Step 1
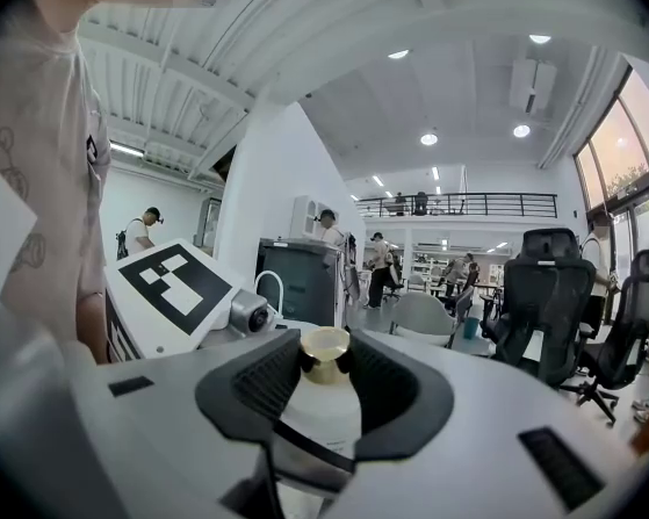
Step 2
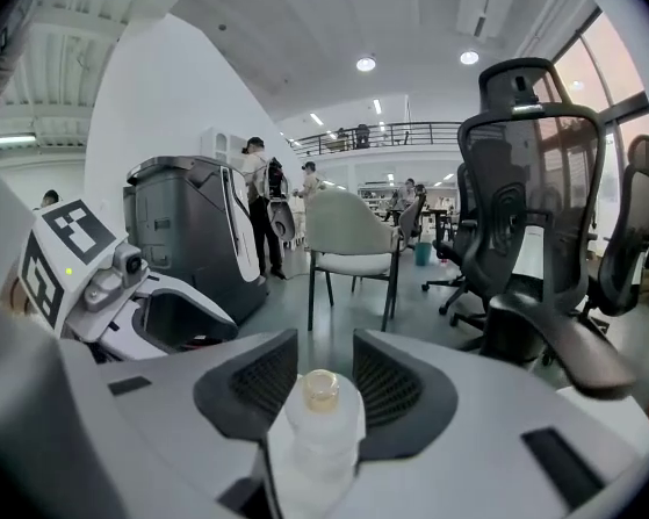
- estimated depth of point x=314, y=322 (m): 1.11
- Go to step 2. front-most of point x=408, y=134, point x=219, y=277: point x=219, y=277
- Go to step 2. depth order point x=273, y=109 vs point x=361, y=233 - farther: point x=273, y=109
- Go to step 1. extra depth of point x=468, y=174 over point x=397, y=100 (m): 1.16
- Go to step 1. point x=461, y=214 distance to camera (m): 4.60
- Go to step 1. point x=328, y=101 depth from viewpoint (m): 3.97
